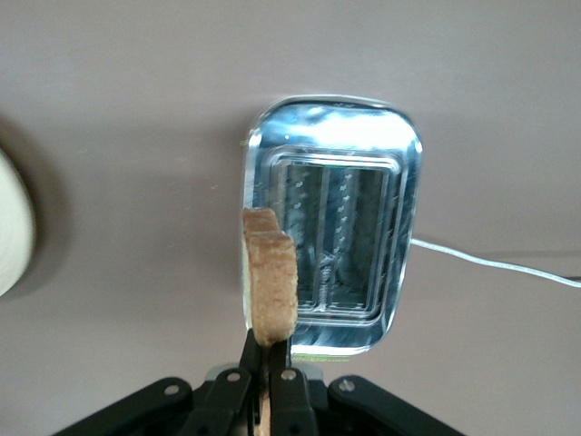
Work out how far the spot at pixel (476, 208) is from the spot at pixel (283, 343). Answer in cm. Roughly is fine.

45

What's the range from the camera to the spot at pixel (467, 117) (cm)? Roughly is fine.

46

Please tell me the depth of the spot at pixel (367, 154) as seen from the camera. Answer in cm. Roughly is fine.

30

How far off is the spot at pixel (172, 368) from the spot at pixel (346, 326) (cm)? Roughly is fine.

37

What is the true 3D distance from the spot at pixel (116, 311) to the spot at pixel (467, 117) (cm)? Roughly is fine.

59

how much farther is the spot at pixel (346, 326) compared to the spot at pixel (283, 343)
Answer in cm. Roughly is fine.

21

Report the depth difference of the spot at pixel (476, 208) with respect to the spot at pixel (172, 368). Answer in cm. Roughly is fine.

-8

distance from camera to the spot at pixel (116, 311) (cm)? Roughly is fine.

55

